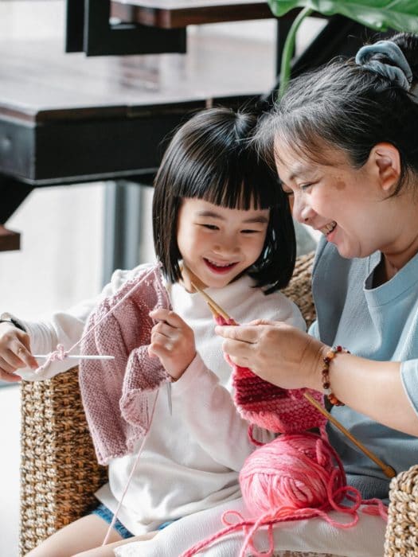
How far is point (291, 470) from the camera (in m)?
2.189
